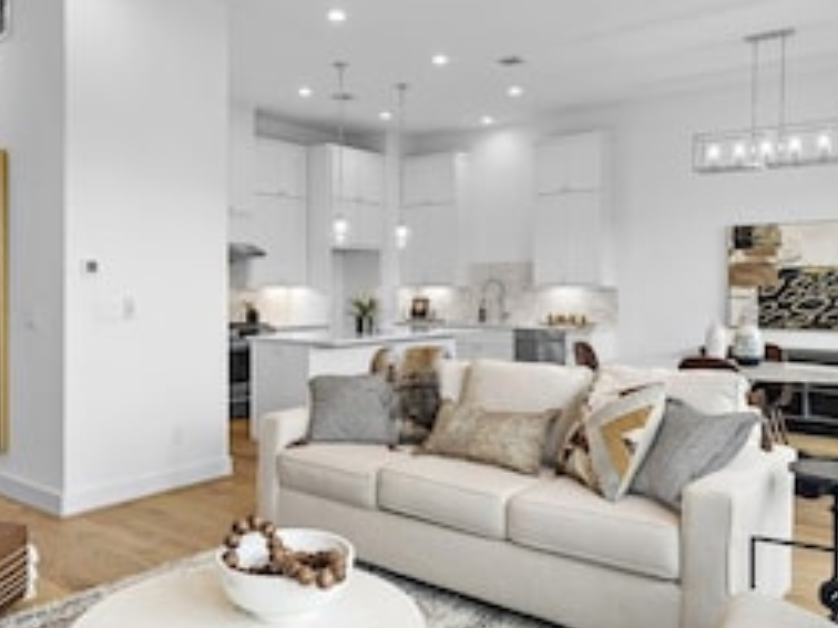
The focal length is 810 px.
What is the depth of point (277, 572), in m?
2.016
